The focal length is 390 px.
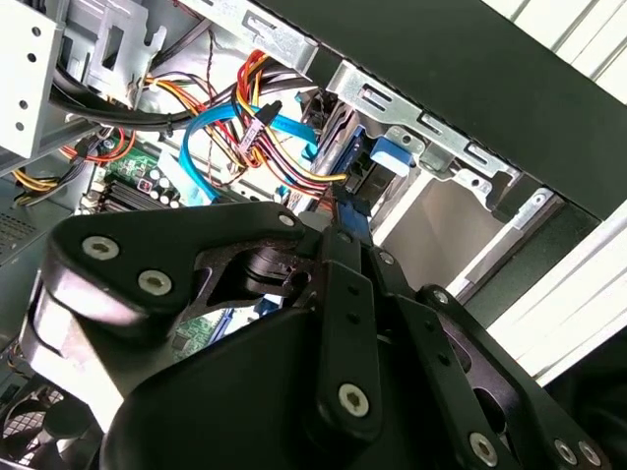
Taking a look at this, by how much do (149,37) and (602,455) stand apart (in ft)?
0.933

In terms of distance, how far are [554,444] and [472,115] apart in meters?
0.106

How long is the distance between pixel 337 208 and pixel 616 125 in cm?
10.5

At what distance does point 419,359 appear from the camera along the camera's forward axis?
8.1cm

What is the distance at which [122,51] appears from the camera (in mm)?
242

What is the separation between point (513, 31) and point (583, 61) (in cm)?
21.9

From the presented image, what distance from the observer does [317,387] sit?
63 mm

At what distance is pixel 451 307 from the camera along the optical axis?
0.381 feet

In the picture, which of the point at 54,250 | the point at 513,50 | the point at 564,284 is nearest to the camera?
the point at 54,250

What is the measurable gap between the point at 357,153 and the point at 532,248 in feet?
0.278

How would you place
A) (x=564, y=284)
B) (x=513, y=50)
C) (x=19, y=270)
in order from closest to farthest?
(x=513, y=50) < (x=19, y=270) < (x=564, y=284)

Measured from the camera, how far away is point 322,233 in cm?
12.5

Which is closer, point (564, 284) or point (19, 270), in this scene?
point (19, 270)

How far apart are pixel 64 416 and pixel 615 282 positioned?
0.524 metres

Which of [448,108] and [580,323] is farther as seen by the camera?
[580,323]

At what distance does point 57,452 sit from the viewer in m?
0.324

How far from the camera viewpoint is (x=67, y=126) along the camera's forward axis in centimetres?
25.4

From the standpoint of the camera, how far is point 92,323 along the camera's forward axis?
68 millimetres

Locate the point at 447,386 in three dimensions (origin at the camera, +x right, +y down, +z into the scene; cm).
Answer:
(2.6, 3.0, 7.6)

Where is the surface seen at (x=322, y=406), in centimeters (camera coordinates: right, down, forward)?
(0.1, 2.7, 6.1)

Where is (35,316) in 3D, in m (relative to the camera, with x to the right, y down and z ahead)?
(-0.052, 0.015, 0.072)

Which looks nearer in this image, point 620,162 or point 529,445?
point 529,445

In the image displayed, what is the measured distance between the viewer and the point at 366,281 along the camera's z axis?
9.9 centimetres
